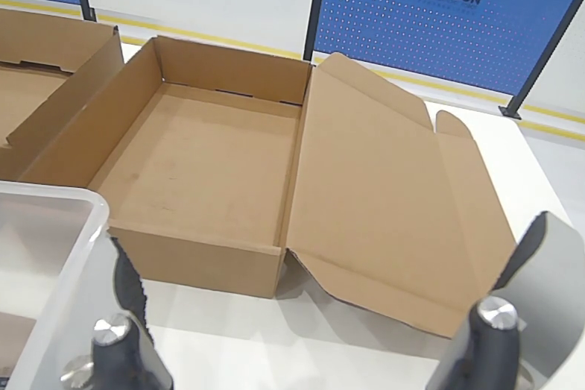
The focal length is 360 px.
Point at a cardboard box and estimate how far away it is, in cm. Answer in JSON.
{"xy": [223, 159], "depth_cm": 41.6}
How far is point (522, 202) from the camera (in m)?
0.46
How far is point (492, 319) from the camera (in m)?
0.07
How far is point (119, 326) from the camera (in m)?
0.08
